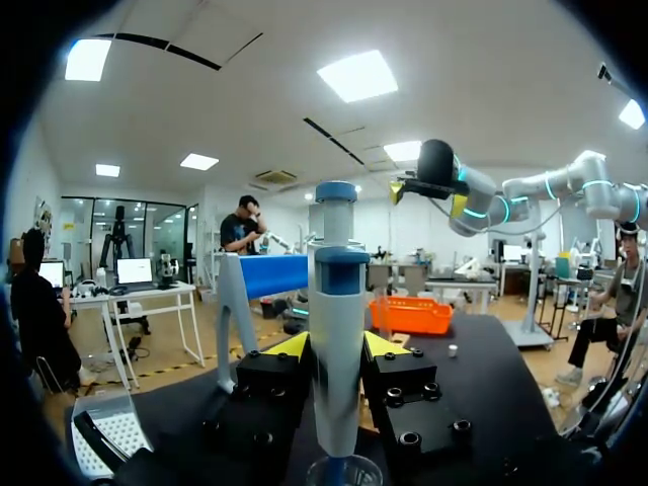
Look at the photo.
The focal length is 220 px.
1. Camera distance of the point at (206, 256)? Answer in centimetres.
Looks like 421.4 cm.
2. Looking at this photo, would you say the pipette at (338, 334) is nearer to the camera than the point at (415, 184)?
Yep
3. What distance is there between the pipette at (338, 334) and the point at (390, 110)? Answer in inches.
Somewhere around 105.0 in.
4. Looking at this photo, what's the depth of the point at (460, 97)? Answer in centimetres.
Somewhere near 154.3 cm.
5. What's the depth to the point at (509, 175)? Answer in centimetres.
Looks like 306.2 cm.
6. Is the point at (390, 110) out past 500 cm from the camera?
Nope
